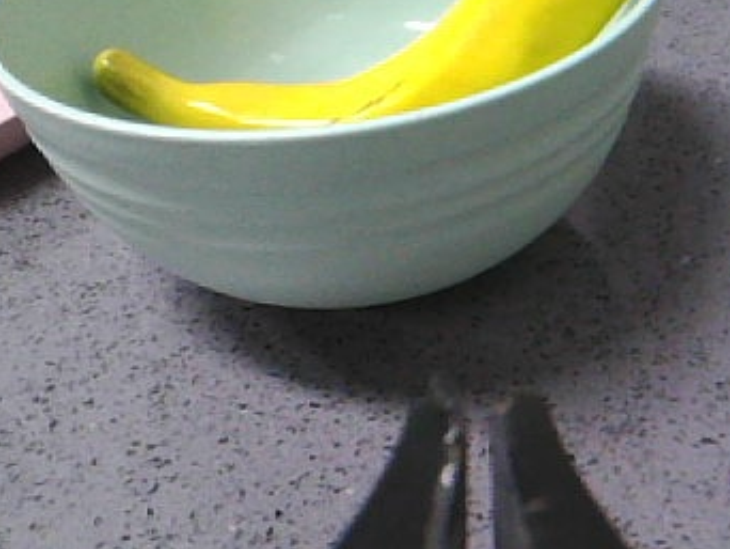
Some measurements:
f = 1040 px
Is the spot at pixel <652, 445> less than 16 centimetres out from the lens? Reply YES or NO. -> NO
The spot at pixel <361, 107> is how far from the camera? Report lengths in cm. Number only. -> 32.0
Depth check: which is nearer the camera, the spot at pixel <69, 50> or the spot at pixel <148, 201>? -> spot at pixel <148, 201>
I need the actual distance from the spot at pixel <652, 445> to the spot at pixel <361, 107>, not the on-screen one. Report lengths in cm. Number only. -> 13.2
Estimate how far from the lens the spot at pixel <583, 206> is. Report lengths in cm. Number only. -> 34.7
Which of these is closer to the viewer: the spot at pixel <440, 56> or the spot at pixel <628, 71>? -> spot at pixel <628, 71>
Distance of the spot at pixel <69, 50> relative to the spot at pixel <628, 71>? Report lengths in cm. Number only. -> 17.7
